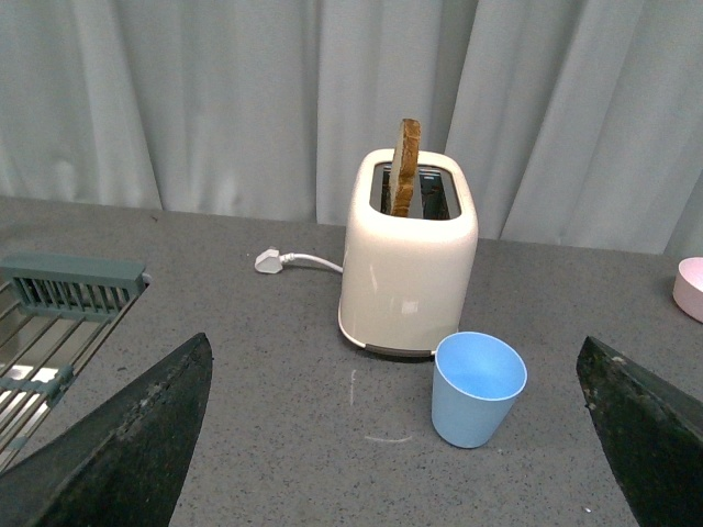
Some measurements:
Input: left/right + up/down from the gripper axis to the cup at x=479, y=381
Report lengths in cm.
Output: 11.4 right; 23.8 down
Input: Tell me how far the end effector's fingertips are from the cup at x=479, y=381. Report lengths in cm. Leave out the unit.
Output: 35.2
